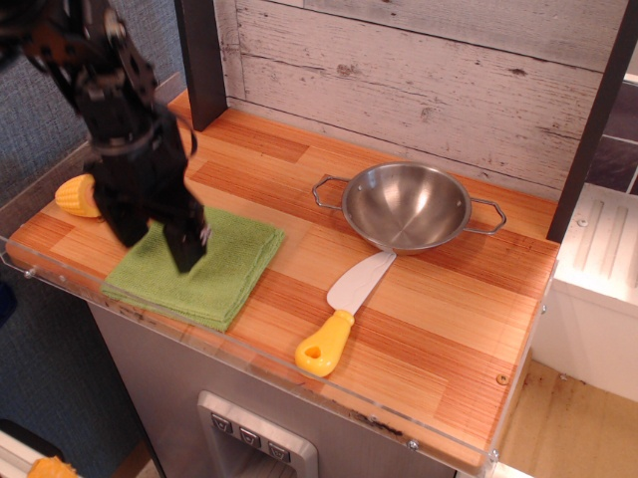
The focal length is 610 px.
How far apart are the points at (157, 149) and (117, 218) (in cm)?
7.6
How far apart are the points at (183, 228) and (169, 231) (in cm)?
0.9
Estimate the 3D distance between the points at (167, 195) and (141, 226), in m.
0.076
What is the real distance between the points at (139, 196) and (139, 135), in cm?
4.6
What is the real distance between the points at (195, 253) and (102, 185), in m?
0.081
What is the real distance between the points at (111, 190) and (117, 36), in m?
0.136
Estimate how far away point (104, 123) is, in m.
0.361
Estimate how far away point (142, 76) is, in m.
0.360
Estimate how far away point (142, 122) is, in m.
0.378
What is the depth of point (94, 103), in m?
0.350
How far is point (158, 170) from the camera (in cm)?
39.9
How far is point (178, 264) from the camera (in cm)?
43.0
